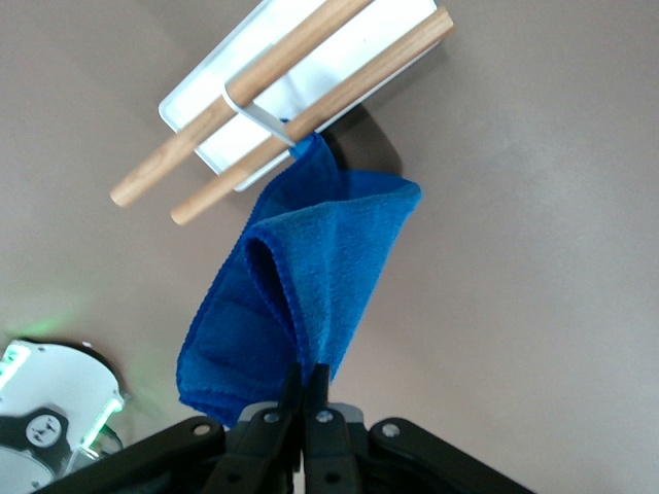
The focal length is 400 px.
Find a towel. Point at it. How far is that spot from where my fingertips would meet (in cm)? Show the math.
Where the fingertips would meet: pixel (307, 402), depth ≈ 16.4 cm
Towel: pixel (284, 303), depth ≈ 16.3 cm
Ahead = object depth - fingertip depth = 16.3 - 16.4 = -0.1 cm
Right of the fingertips ≈ -0.9 cm
Down from the fingertips ≈ -4.1 cm
Straight-line distance = √(ahead² + right² + down²) = √((-0.1)² + (-0.9)² + (-4.1)²) = 4.2 cm
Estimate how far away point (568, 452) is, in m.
0.677
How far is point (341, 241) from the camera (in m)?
0.188
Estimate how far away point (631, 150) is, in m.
0.365
